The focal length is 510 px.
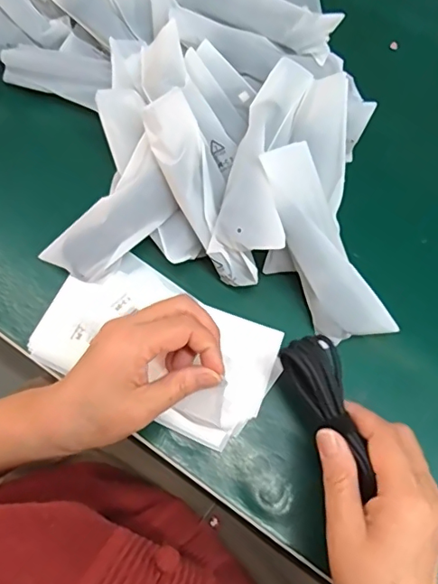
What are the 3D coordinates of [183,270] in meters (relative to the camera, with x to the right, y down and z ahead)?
(-0.028, -0.018, 0.414)

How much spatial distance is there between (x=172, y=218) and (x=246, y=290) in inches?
3.25

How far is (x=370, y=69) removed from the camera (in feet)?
1.619

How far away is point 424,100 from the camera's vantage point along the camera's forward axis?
49.7 cm

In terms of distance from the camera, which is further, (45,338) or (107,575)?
(45,338)

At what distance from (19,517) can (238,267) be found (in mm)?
218

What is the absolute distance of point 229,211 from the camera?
362 millimetres

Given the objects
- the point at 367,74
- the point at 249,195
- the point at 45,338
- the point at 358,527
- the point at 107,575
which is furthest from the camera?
the point at 367,74

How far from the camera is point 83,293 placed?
0.406 metres

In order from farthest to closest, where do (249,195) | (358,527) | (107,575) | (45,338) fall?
(45,338)
(249,195)
(358,527)
(107,575)

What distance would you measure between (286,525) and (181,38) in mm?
376

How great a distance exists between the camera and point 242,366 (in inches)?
15.59

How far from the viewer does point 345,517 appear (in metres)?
0.285

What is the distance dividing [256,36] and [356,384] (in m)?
0.293

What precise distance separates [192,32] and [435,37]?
265 millimetres

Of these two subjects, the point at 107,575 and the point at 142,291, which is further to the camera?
the point at 142,291

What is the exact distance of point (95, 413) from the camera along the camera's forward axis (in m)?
0.306

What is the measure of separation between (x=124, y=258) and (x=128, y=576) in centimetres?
24.3

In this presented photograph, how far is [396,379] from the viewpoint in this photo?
1.311ft

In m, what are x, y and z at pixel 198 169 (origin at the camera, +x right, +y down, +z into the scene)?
(-0.015, -0.088, 0.365)

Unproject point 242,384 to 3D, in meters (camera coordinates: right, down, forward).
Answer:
(0.018, 0.070, 0.389)

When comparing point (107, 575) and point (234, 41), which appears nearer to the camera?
point (107, 575)

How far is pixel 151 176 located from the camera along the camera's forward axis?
0.384 meters
